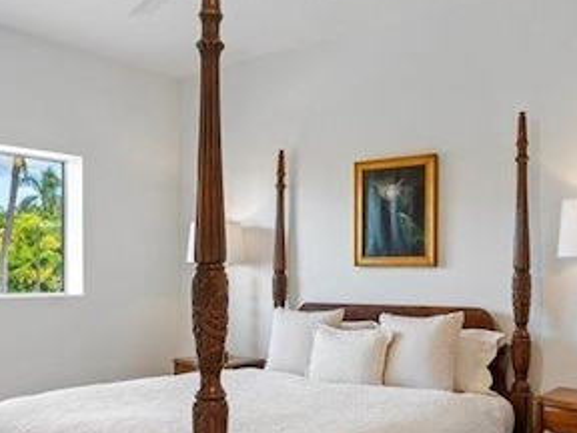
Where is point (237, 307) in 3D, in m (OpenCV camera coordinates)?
(-0.36, 0.64, 4.85)

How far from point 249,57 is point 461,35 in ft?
4.91

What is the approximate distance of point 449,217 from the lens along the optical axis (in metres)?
3.89

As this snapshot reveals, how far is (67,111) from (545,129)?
2.83 metres

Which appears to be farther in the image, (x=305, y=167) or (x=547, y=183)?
(x=305, y=167)

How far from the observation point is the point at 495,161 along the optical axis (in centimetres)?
376

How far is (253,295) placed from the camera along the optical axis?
475cm

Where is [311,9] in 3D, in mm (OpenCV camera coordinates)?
(122, -1109, 3939)

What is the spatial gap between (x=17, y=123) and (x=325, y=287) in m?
2.09

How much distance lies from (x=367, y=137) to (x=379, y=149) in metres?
0.12

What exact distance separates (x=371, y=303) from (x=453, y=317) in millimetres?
704

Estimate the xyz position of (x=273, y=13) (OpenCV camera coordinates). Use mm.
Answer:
(-85, -1102, 3984)

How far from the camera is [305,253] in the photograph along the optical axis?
176 inches

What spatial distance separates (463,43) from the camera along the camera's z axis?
392 centimetres

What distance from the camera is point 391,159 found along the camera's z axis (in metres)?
4.09

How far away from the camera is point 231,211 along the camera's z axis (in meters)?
4.89

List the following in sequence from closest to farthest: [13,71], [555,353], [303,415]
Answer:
1. [303,415]
2. [555,353]
3. [13,71]

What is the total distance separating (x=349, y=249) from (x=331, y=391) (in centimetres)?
123

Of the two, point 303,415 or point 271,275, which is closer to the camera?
point 303,415

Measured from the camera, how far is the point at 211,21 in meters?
1.89

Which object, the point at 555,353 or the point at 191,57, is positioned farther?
the point at 191,57

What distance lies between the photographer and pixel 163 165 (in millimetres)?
5128

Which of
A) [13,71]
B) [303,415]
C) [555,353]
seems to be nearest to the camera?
[303,415]
